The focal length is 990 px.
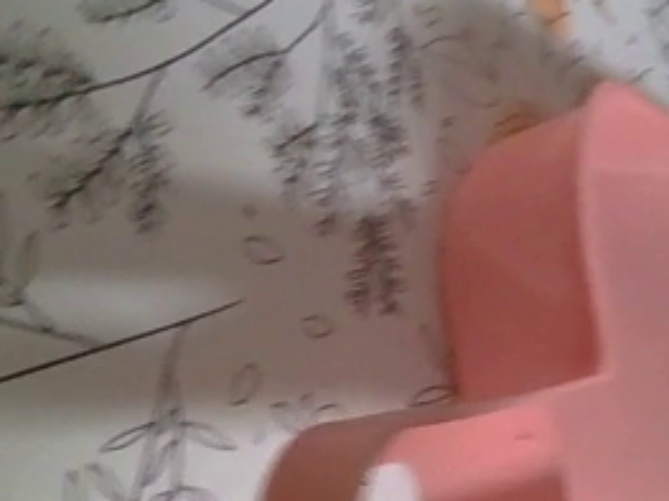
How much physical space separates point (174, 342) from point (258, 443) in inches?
0.77

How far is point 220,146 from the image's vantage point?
0.495ft

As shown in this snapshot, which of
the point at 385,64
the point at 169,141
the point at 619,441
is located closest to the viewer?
the point at 169,141

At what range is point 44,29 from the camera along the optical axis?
134mm

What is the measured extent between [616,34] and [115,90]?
16.7cm

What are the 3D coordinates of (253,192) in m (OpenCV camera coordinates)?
(-0.012, -0.009, 0.154)

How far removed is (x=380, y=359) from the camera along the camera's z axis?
16.6 cm

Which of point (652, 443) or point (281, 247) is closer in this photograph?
point (281, 247)

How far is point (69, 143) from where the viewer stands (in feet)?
0.433

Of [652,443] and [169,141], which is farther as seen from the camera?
[652,443]

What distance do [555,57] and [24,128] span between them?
14.4 cm

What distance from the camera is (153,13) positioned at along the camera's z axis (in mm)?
147

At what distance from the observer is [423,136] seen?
188 mm

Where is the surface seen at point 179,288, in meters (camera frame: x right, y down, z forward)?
(-0.021, 0.005, 0.140)

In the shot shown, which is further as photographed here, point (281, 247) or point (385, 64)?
point (385, 64)

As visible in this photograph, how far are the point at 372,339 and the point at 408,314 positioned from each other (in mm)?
11

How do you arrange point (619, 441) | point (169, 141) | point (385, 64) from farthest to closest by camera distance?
point (619, 441)
point (385, 64)
point (169, 141)

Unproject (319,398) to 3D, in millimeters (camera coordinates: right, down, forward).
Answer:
(-2, 23, 154)

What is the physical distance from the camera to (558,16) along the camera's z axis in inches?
9.48

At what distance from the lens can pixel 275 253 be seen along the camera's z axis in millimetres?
154

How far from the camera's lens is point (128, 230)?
0.136 meters

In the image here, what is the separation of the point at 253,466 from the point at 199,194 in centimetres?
3.9

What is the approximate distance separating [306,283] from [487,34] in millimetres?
85
